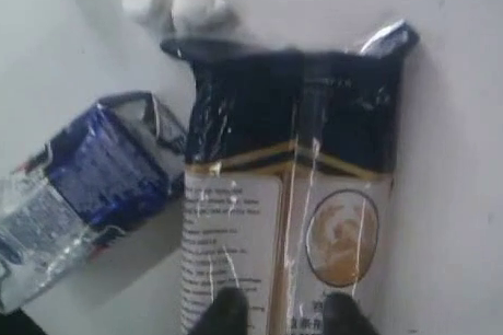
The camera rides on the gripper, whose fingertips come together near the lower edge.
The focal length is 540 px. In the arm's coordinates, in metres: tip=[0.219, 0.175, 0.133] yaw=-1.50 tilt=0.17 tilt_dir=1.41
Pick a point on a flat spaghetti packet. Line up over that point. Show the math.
Flat spaghetti packet: at (289, 212)
Spot straight below the gripper: (321, 197)
Error right in the picture ≈ -0.013 m
Error up in the picture ≈ -0.007 m
Picture right, in the arm's axes = (cos(yaw), sin(yaw)) = (cos(-1.50), sin(-1.50)) = (0.071, -0.997)
Picture up, in the arm's axes = (-sin(yaw), cos(yaw)) = (0.997, 0.071)
Move = error right * picture right + error up * picture up = -0.013 * (0.071, -0.997) + (-0.007) * (0.997, 0.071) = (-0.008, 0.012) m
New position = tip + move = (0.219, 0.175) + (-0.008, 0.012) = (0.211, 0.187) m
Distance to move = sqrt((-0.008)^2 + 0.012^2) = 0.014 m
Already lined up (within 0.02 m)? 0.014 < 0.02, so yes
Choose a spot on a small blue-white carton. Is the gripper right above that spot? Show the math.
Small blue-white carton: at (74, 196)
Spot straight below the gripper: (321, 197)
Error right in the picture ≈ -0.089 m
Error up in the picture ≈ 0.001 m
Picture right, in the arm's axes = (cos(yaw), sin(yaw)) = (cos(-1.50), sin(-1.50)) = (0.071, -0.997)
Picture up, in the arm's axes = (-sin(yaw), cos(yaw)) = (0.997, 0.071)
Move = error right * picture right + error up * picture up = -0.089 * (0.071, -0.997) + 0.001 * (0.997, 0.071) = (-0.005, 0.089) m
New position = tip + move = (0.219, 0.175) + (-0.005, 0.089) = (0.214, 0.264) m
Distance to move = sqrt((-0.005)^2 + 0.089^2) = 0.089 m
Lined up (within 0.02 m)? 0.089 >= 0.02, so no
